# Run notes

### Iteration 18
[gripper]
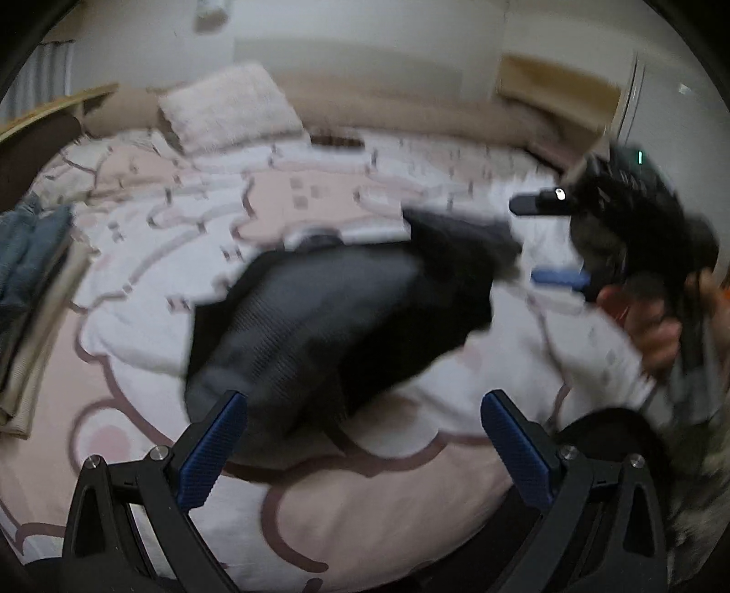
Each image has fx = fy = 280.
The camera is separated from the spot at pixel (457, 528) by 14.4 centimetres.
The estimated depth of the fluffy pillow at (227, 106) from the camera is 56.9 centimetres.
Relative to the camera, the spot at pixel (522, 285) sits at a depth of 35.5 centimetres.
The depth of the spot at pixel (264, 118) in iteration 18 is 64.2 centimetres.

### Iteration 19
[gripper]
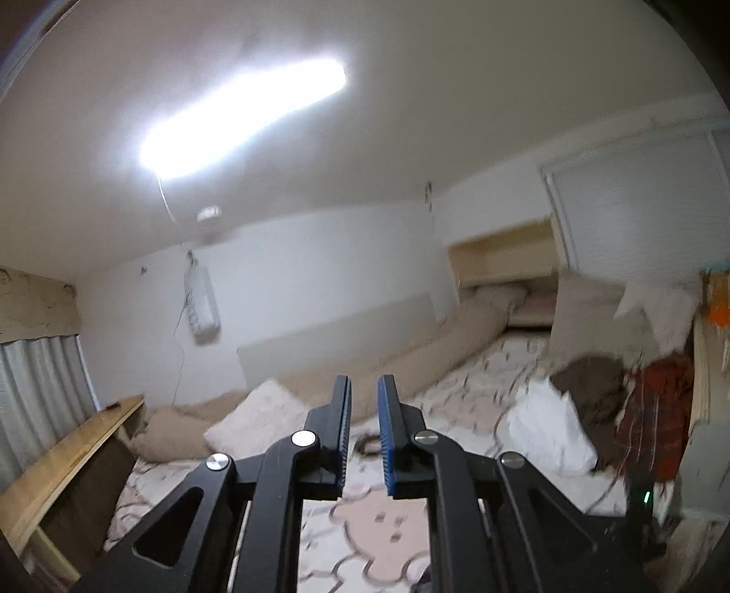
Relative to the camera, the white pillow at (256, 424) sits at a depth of 86.7 centimetres.
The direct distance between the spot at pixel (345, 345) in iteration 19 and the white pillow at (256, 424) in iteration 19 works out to 68.0 centimetres.

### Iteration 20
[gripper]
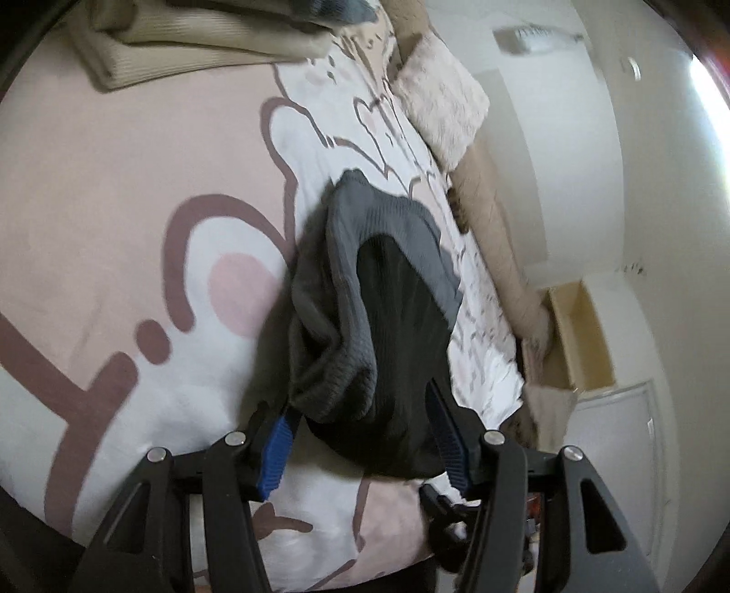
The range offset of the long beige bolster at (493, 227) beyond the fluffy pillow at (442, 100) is 46.9 centimetres.
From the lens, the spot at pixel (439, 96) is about 59.9 centimetres away.
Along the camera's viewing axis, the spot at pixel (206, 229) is 10.6 centimetres out.
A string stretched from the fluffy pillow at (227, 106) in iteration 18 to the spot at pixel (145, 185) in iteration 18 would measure 34.6 centimetres.

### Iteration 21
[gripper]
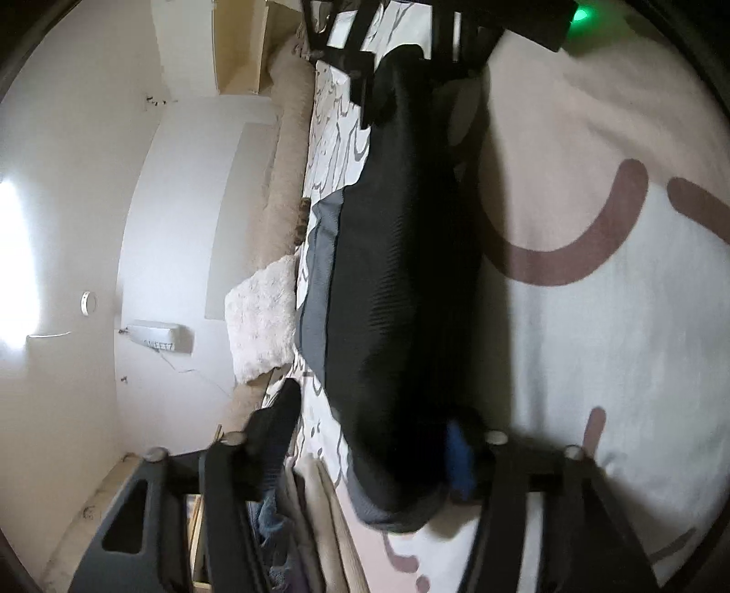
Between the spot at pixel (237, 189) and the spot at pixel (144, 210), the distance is 56.1 centimetres.
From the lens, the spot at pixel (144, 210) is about 111.4 centimetres away.
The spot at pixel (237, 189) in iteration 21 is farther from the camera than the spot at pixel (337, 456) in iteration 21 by 95.7 centimetres.
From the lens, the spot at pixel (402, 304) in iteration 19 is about 160.9 centimetres away.
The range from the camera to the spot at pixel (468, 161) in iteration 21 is 12.0 centimetres.
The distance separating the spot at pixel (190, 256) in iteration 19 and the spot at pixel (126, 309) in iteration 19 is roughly 42.9 centimetres.
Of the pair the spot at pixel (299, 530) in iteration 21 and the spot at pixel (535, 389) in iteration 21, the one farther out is the spot at pixel (299, 530) in iteration 21.
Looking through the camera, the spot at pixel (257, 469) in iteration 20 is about 6.8 centimetres away.
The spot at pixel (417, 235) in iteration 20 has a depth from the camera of 23.1 centimetres.
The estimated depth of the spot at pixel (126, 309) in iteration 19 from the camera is 99.2 centimetres.
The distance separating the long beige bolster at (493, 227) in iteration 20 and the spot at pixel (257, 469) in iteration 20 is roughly 124.5 centimetres.
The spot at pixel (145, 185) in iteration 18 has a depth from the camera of 43.6 centimetres.
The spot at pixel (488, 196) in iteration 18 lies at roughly 59.0 centimetres from the camera.
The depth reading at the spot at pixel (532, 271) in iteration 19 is 128.6 centimetres.
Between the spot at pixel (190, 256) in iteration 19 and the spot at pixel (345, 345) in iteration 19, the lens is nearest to the spot at pixel (190, 256) in iteration 19.
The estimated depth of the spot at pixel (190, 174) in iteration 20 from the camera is 9.9 centimetres.
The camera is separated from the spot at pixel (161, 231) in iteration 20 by 8.4 centimetres.
